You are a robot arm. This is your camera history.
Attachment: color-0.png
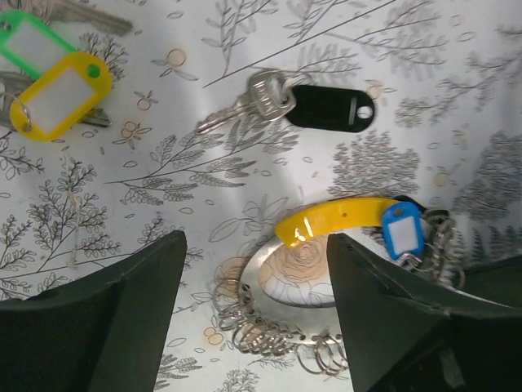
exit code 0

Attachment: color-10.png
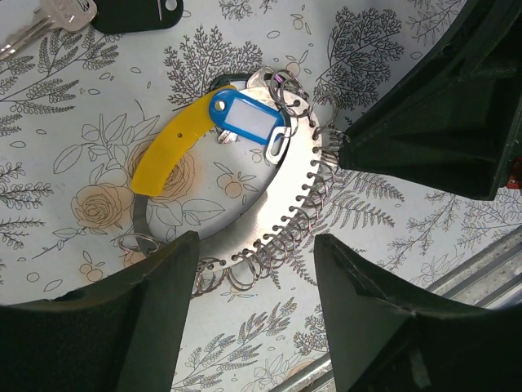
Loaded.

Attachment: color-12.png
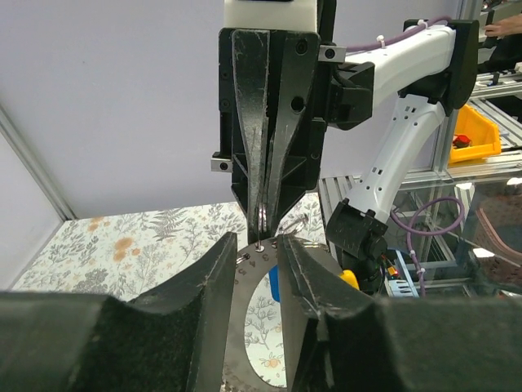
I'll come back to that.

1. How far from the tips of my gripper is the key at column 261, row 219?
~12 millimeters
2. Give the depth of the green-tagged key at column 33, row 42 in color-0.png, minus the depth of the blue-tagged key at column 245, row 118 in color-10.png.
-45 millimeters
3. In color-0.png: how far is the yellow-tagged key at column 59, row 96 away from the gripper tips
~110 millimeters
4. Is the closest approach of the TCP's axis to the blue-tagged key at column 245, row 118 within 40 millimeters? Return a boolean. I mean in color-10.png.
true
